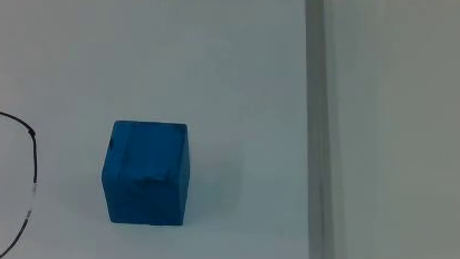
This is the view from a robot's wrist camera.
- width (the blue cube at (x=146, y=171)) (millimeters): 58
